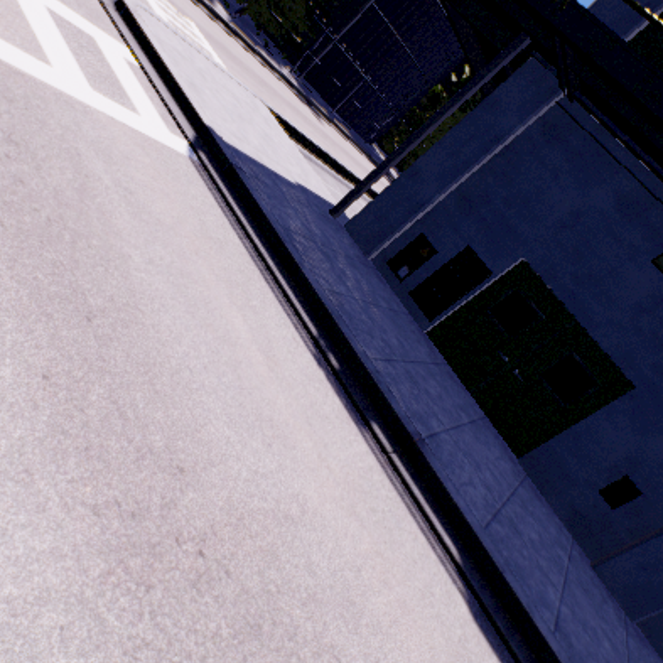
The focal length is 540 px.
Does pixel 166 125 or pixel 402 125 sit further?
pixel 402 125

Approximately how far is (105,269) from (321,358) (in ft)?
10.3

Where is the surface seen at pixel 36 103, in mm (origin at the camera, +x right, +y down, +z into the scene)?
(-3000, -2317, 5209)

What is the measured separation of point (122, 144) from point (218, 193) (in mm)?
1791

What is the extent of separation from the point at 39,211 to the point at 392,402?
4576 millimetres

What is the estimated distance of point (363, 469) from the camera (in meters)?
5.80

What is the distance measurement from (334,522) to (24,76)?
17.8 feet

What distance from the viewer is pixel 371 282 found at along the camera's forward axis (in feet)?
34.9

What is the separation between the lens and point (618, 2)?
998 cm

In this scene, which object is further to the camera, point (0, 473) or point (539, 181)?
point (539, 181)

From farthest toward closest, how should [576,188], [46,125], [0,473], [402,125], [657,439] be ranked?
[402,125], [576,188], [657,439], [46,125], [0,473]

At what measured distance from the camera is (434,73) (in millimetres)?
39377

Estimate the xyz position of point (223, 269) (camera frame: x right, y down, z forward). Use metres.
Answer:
(-1.28, -0.74, 6.24)

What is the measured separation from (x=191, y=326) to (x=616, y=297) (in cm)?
807

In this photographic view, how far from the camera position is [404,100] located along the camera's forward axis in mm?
40002

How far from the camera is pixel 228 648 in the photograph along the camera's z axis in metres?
3.05

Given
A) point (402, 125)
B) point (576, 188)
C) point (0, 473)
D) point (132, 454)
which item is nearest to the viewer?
point (0, 473)

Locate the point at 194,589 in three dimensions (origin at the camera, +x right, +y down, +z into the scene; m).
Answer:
(-0.80, 1.48, 3.11)

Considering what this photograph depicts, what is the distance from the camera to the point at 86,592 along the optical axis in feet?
8.50

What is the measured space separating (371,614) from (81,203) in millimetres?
4262

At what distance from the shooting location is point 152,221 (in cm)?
558

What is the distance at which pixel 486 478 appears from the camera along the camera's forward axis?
817cm

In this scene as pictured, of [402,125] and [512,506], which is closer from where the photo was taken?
[512,506]
